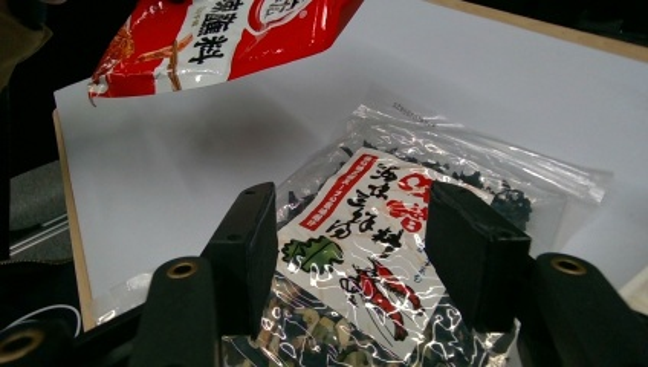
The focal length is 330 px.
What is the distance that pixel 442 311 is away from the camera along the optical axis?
0.163 meters

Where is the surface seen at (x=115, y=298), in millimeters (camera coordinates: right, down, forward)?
(-113, 62, 179)

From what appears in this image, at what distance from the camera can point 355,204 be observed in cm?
21.7

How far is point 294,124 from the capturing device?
0.321 meters

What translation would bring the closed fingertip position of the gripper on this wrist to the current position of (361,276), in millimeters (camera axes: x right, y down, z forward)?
(11, 43, 66)

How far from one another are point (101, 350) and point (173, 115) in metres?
0.339

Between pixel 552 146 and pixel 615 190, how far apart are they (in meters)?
0.053

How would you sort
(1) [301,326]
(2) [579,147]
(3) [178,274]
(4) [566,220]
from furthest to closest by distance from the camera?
(2) [579,147], (4) [566,220], (1) [301,326], (3) [178,274]

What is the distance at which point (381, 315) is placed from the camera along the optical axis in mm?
163

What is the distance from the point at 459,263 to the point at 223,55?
0.199m

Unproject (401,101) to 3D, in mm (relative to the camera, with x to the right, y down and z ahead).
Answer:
(76, -80, 326)

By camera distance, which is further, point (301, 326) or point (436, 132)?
point (436, 132)

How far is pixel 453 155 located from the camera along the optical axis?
0.821ft

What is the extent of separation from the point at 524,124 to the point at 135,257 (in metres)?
0.327

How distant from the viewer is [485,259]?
71 millimetres

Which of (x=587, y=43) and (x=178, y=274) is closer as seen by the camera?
(x=178, y=274)

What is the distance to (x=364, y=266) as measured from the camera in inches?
7.16

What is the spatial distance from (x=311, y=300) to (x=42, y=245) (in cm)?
136.3

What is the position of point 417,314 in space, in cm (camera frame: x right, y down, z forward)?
(4.6, 6.4, 16.3)

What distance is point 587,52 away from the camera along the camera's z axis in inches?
13.60

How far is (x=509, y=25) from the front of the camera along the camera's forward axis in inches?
16.11

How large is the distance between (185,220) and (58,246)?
1184 mm

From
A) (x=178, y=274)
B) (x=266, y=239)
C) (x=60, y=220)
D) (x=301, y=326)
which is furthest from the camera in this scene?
(x=60, y=220)

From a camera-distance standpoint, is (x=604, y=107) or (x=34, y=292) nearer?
(x=604, y=107)

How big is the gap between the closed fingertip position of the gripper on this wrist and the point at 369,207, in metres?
0.103

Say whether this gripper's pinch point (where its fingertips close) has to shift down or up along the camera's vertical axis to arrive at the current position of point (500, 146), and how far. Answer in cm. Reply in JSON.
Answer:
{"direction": "up", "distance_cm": 3.6}

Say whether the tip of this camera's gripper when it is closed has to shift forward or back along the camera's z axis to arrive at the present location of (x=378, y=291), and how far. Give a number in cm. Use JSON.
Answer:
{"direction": "forward", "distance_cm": 5.9}
